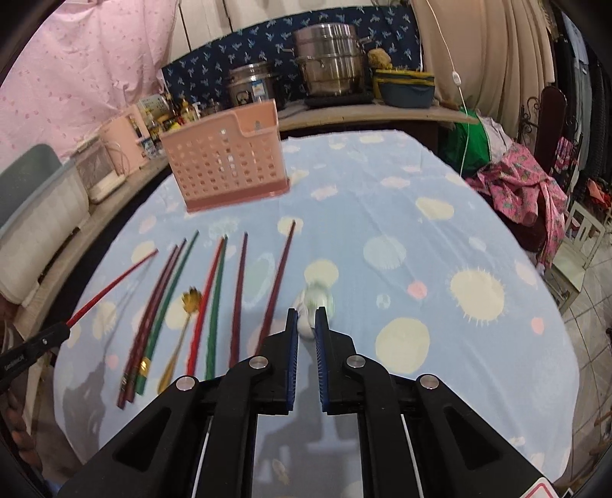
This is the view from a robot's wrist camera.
Pixel column 374, row 282 is at a depth of 215 millimeters.
The range from the camera to pixel column 331, row 425 is 133 millimeters.
The estimated depth of pixel column 500, row 336 from the camera is 146 millimeters.
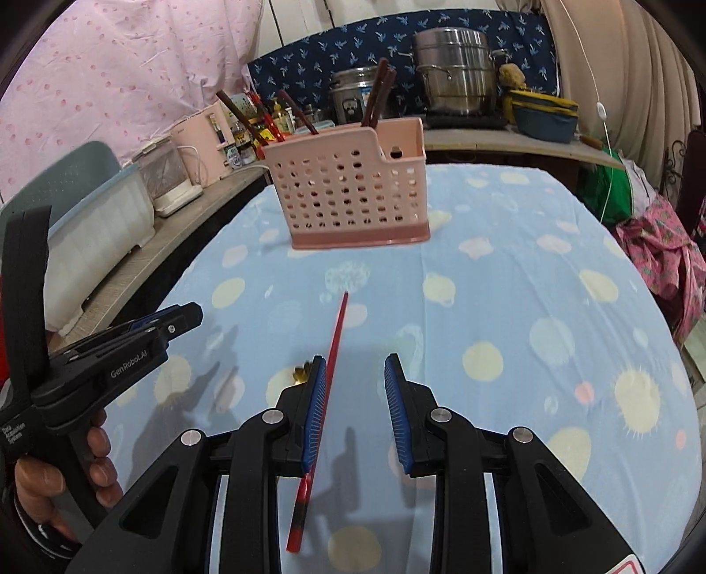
Pixel column 343, row 508 is at a depth of 137 millimeters.
The range from the camera to pixel column 489, row 175 is 453 millimeters.
The estimated depth of pixel column 390, row 371 from the camera is 108 millimeters.
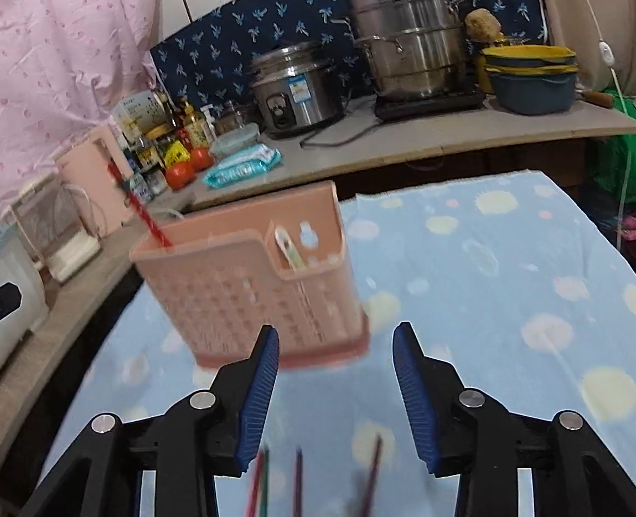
Pixel column 334, row 377 is at a depth of 291 millimeters.
The range from the camera to pixel column 367, row 150 is 679 millimeters.
The estimated depth of pixel column 260, row 240 from the camera is 236 millimeters.
